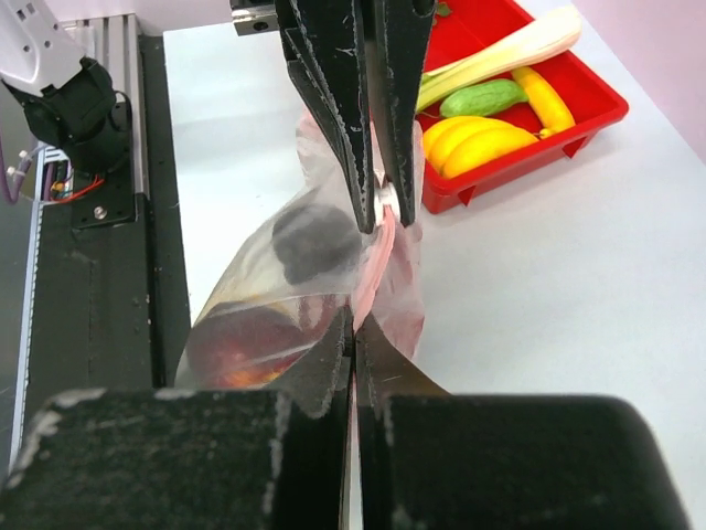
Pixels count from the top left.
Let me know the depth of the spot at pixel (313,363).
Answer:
Approximately 10 centimeters
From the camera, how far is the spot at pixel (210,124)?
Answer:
Approximately 60 centimeters
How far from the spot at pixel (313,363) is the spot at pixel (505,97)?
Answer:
Approximately 59 centimeters
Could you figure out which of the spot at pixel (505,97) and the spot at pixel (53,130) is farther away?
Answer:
The spot at pixel (505,97)
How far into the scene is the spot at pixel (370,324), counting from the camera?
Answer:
Approximately 13 centimeters
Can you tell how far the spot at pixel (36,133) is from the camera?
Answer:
Approximately 46 centimeters
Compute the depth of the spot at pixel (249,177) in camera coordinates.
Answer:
Approximately 56 centimeters
